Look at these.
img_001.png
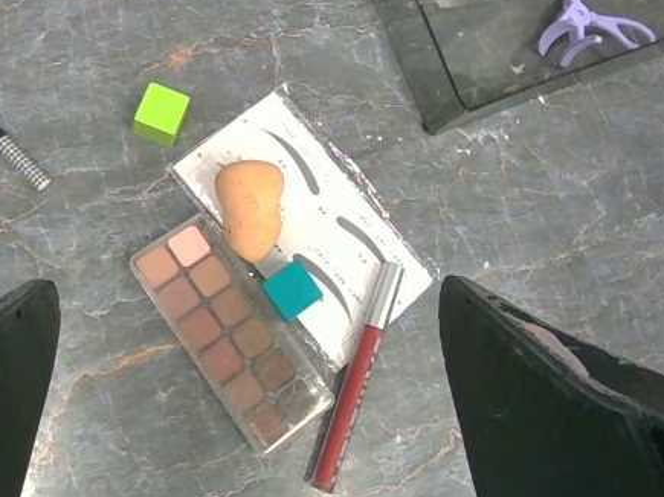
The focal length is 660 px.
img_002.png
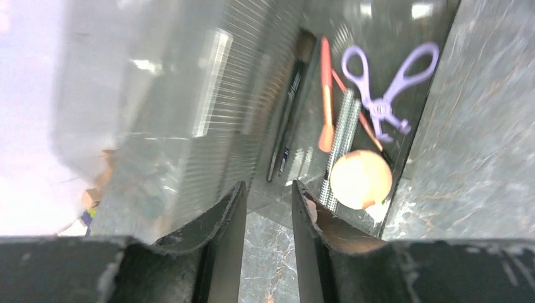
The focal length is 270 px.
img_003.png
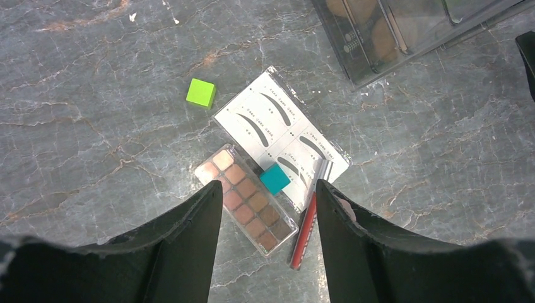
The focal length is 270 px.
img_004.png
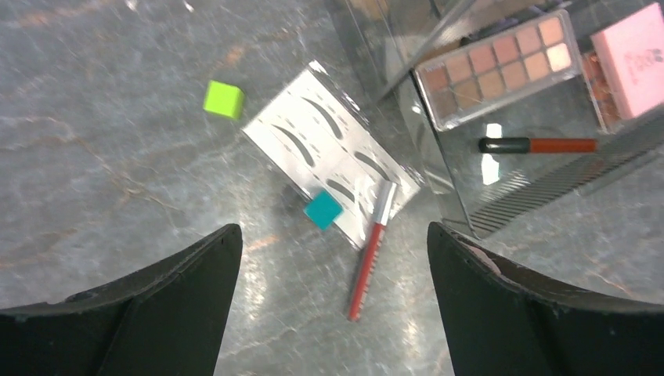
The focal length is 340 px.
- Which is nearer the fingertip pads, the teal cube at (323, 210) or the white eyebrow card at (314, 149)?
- The teal cube
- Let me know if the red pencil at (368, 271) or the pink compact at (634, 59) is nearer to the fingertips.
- The red pencil
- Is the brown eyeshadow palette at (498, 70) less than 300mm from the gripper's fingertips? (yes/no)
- Yes
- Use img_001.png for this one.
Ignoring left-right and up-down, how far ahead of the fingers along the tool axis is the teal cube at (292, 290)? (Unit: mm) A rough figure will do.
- 113mm
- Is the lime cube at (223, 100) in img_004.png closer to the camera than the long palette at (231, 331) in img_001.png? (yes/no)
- Yes
